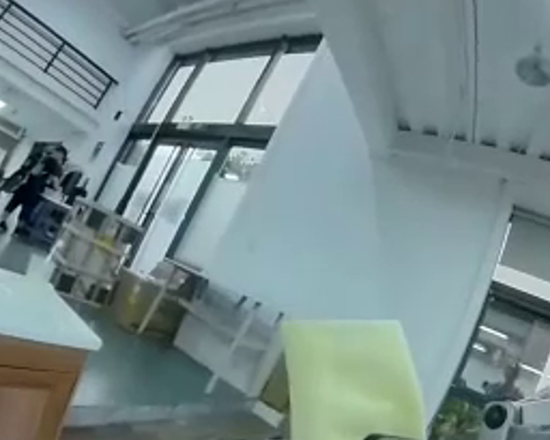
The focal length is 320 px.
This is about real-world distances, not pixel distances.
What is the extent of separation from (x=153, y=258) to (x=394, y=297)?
2.999 meters

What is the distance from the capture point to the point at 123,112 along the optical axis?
5.649 meters

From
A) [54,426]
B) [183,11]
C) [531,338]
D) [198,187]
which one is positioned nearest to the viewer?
[54,426]

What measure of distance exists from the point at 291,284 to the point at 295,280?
2.11 inches

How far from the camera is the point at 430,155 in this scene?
2.702 m

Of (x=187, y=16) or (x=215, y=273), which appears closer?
(x=215, y=273)

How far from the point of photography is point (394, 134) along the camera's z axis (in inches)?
113.79

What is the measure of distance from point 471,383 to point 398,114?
2.246 metres

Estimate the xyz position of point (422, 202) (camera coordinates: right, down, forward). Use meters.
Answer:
(1.223, -0.167, 2.672)

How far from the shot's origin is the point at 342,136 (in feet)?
10.761

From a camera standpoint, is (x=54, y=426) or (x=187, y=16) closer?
(x=54, y=426)

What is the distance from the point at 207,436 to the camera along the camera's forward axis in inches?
61.53

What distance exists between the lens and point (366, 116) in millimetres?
2578

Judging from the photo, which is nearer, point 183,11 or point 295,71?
point 295,71

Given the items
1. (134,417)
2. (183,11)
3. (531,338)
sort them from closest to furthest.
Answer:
(134,417) → (531,338) → (183,11)

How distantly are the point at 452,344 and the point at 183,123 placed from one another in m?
4.591

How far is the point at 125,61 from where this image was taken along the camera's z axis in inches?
239.65

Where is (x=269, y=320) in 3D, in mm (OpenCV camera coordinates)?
(-31, 764, 2388)

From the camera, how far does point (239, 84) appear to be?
4.806 m

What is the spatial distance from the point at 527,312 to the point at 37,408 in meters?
3.080

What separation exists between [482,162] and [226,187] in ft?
9.133

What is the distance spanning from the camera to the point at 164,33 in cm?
577.9

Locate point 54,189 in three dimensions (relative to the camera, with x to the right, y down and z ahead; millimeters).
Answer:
(-3300, -574, 4326)
